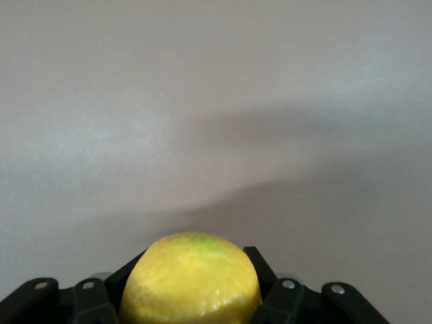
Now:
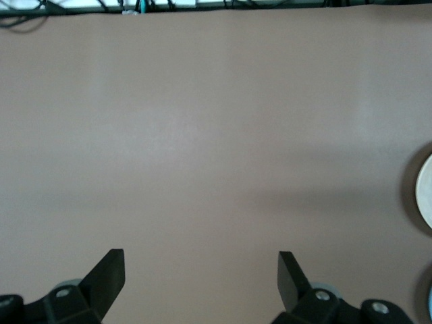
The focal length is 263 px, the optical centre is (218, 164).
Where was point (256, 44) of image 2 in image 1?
out of view
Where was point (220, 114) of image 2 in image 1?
[64, 42]
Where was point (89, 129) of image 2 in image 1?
out of view
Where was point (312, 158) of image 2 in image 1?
[298, 114]
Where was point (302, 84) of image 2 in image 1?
out of view
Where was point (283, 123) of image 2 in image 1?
[220, 40]
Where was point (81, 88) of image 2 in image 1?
out of view
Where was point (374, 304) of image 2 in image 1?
on the gripper
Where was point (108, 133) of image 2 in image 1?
out of view
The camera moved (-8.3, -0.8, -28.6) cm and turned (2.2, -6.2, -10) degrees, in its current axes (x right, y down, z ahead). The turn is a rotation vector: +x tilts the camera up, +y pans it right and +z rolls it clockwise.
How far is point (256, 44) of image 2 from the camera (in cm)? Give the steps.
In image 1: out of view, so can't triangulate
Depth by eye ≈ 48.7 cm
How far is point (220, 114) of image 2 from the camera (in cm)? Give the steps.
In image 1: (64, 42)
Lens distortion: small
With the camera's turn undone = (64, 42) rotated by (-2.2, 6.2, 10) degrees = (123, 39)
Disparity in x = 123 - 220 = -97 px
Pixels from centre = 123 - 218 = -95 px
Depth = (focal length * move right - pixels from centre * move ahead) / disparity = (263 * (-8.3) - (-95) * (-28.6)) / (-97) = (-2182.9 - 2717) / (-97) = -4899.9 / (-97) = 50.5 cm
